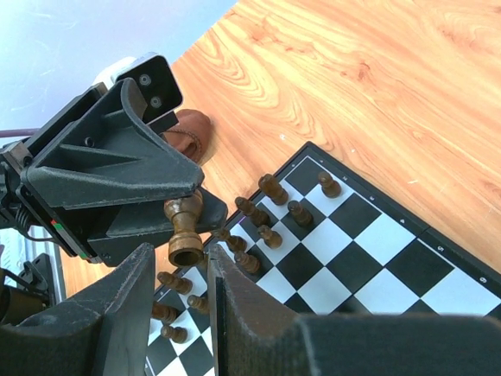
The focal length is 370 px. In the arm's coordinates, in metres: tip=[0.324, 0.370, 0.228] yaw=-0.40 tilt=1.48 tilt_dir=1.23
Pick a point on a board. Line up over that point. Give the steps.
Board: pixel (370, 263)
Going straight down, the gripper lands at: (180, 253)
Error right in the image ≈ 0.053 m
Error up in the image ≈ 0.058 m, after correcting for the viewing angle (in raw pixels, the point is below the landing spot)
Image right, in the arm's axes = (cos(yaw), sin(yaw)) = (cos(-0.40), sin(-0.40)) = (0.921, -0.389)
Image up, in the arm's axes = (-sin(yaw), cos(yaw)) = (0.389, 0.921)
Move = error right * image right + error up * image up = 0.053 * (0.921, -0.389) + 0.058 * (0.389, 0.921) = (0.071, 0.033) m
New position = tip + move = (0.324, 0.370) + (0.071, 0.033) = (0.395, 0.403) m
Distance to move = sqrt(0.071^2 + 0.033^2) = 0.078 m
Lined up to begin with (within 0.02 m)? 0.078 >= 0.02, so no
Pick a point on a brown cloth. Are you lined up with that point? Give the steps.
Brown cloth: pixel (189, 136)
Going straight down, the gripper lands at: (180, 253)
Error right in the image ≈ -0.105 m, after correcting for the viewing angle (in raw pixels, the point is right of the landing spot)
Error up in the image ≈ 0.258 m
Image right, in the arm's axes = (cos(yaw), sin(yaw)) = (cos(-0.40), sin(-0.40)) = (0.921, -0.389)
Image up, in the arm's axes = (-sin(yaw), cos(yaw)) = (0.389, 0.921)
Move = error right * image right + error up * image up = -0.105 * (0.921, -0.389) + 0.258 * (0.389, 0.921) = (0.004, 0.278) m
New position = tip + move = (0.324, 0.370) + (0.004, 0.278) = (0.328, 0.648) m
Distance to move = sqrt(0.004^2 + 0.278^2) = 0.278 m
Lined up (within 0.02 m)? 0.278 >= 0.02, so no
